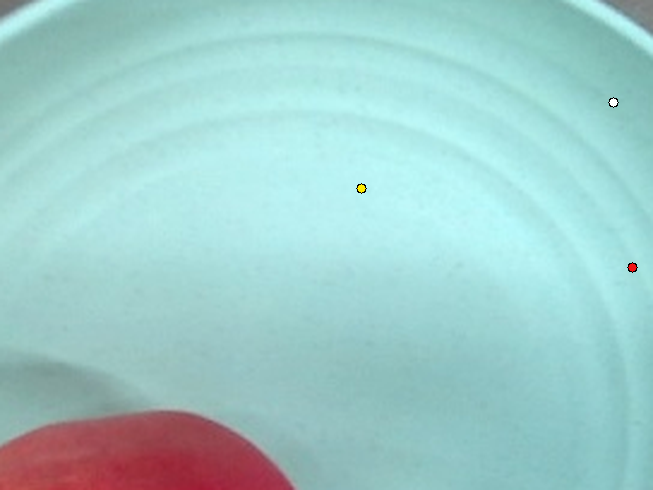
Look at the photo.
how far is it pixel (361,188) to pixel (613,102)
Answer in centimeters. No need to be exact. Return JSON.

{"result_cm": 5}

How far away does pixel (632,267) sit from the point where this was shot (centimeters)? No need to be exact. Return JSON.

{"result_cm": 21}

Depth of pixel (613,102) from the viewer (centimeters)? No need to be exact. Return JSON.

{"result_cm": 20}

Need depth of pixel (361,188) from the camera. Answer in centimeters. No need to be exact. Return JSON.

{"result_cm": 20}

